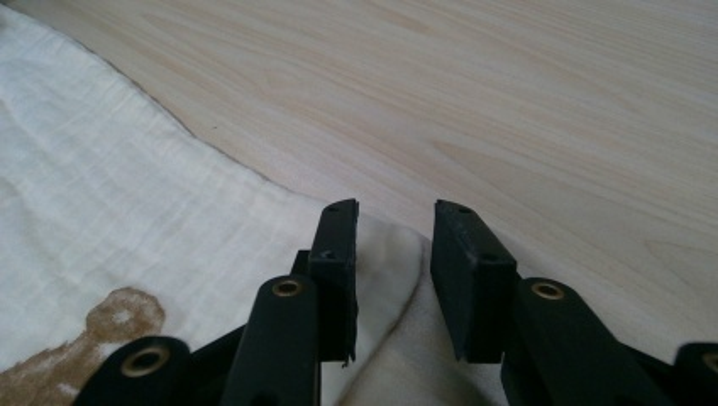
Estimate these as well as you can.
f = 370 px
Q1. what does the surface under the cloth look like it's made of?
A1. it looks like pale wood or a wood-effect laminate.

Q2. Estimate how far from the lens the cloth seen at column 127, row 210 is. (in millimeters) Number only.
A2. 137

Q3. How much more distant than the point at column 253, row 198 is the point at column 451, row 53 in millimeters? Number only.
A3. 29

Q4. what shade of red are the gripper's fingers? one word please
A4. black

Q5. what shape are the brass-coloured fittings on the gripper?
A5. they're round, like little rings.

Q6. Where along the depth axis is the point at column 366, row 51, counting from the camera in millimeters? Number only.
A6. 169

